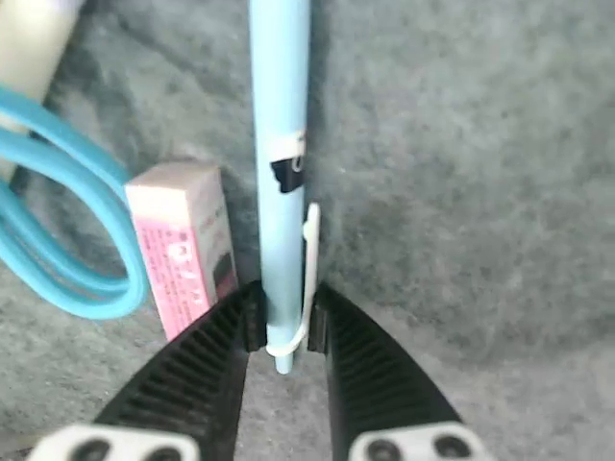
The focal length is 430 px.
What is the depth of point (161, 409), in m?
0.08
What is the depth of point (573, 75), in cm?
8.6
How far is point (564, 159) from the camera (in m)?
0.10
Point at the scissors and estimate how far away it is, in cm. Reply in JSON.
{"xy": [58, 154], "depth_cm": 9.5}
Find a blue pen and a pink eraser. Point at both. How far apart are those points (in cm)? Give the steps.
Blue pen: at (279, 115), depth: about 8.4 cm
Pink eraser: at (183, 245), depth: about 9.8 cm
Gap in the image plane: about 3.4 cm
Depth gap = 9.8 - 8.4 = 1.4 cm
Distance = sqrt(gap in the image plane^2 + depth gap^2) = sqrt(3.4^2 + 1.4^2) = 3.7 cm
